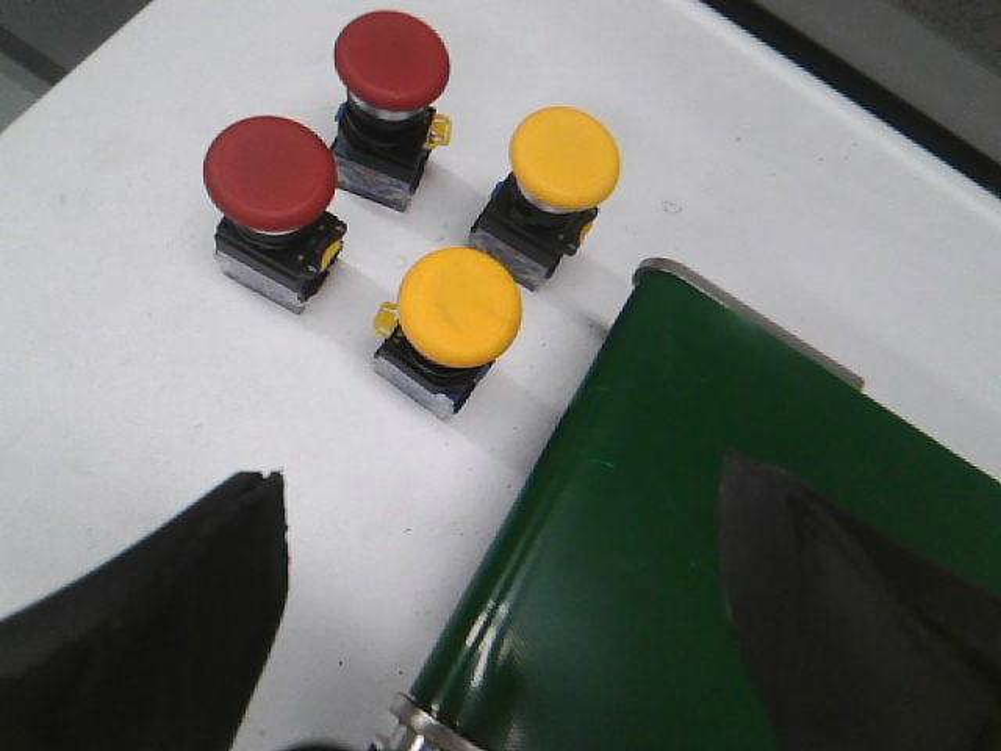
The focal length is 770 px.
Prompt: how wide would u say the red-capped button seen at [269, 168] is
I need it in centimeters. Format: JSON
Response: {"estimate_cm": 3.7}

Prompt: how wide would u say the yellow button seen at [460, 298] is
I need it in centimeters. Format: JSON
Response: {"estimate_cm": 3.6}

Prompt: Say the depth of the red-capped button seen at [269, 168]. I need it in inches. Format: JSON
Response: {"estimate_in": 9.0}

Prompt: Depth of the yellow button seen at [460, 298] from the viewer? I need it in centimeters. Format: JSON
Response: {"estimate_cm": 23.0}

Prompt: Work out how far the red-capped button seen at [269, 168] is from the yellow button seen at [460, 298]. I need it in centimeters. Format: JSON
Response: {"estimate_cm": 6.8}

